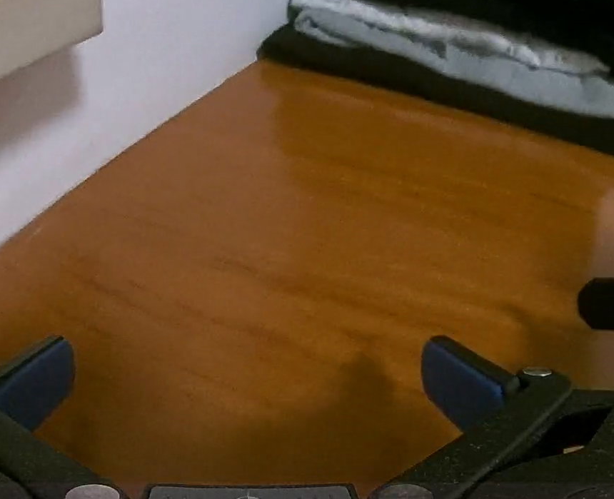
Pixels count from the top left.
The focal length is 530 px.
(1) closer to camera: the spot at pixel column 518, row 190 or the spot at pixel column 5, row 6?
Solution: The spot at pixel column 5, row 6 is in front.
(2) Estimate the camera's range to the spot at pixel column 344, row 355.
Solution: Maybe 19.0 centimetres.
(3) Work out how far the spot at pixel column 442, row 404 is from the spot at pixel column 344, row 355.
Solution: Estimated: 5.8 centimetres.
